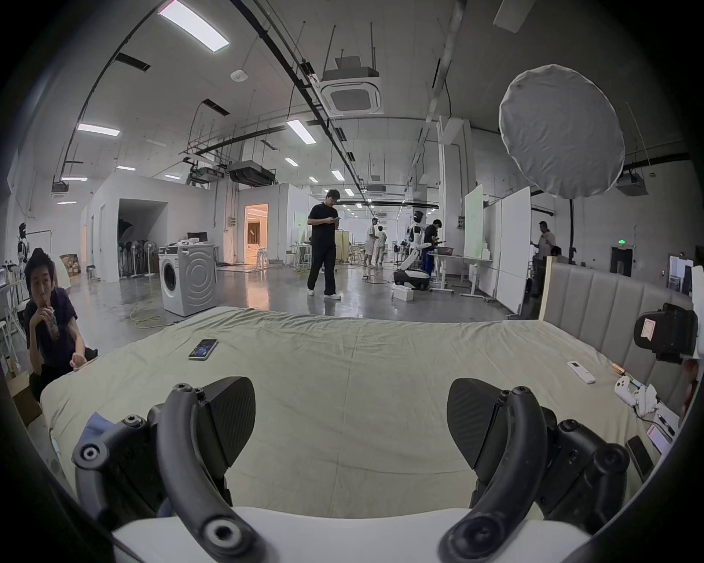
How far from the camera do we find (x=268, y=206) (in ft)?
22.17

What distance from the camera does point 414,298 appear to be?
3.36m

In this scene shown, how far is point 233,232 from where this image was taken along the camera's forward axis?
6.75 meters

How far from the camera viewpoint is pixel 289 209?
22.104ft

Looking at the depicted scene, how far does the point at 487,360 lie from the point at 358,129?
742.2cm

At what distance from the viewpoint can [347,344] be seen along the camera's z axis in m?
0.74

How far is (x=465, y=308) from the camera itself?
2.81m

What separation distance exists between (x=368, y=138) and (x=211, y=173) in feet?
18.18

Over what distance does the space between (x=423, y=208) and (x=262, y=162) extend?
586.1 cm

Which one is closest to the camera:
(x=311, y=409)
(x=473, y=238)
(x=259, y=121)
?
(x=311, y=409)

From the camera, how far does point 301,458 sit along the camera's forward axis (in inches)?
10.81

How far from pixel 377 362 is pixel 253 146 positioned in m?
7.79

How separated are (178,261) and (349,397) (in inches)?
92.86

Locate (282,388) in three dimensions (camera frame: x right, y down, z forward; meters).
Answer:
(-0.178, 0.272, 0.473)

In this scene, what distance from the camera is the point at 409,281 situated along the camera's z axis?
3.90 m

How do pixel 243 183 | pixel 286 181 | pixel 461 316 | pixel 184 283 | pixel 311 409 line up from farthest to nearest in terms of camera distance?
pixel 286 181, pixel 243 183, pixel 461 316, pixel 184 283, pixel 311 409

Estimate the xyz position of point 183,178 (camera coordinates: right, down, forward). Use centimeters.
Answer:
(-597.4, -368.4, 522.0)

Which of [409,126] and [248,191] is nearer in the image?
[409,126]

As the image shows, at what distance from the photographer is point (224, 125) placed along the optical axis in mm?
4437

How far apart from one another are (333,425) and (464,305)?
3.12 meters

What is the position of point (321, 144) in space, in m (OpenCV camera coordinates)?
(-1.046, -4.624, 5.989)

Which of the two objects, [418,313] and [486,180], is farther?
[486,180]
